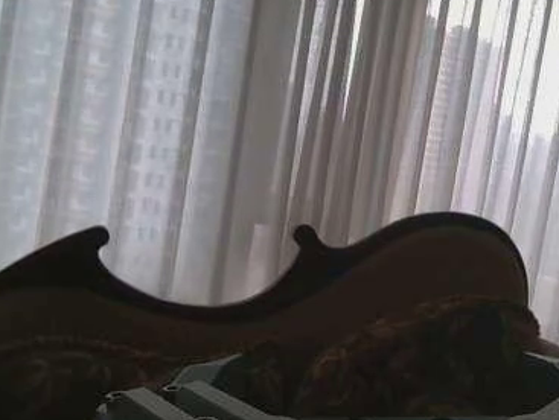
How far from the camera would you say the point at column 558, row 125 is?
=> 2.54 meters
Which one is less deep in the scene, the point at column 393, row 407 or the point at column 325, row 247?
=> The point at column 393, row 407
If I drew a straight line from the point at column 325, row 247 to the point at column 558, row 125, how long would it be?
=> 1.45 meters
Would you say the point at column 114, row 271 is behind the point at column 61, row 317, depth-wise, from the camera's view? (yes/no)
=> Yes
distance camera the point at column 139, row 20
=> 2.09 meters
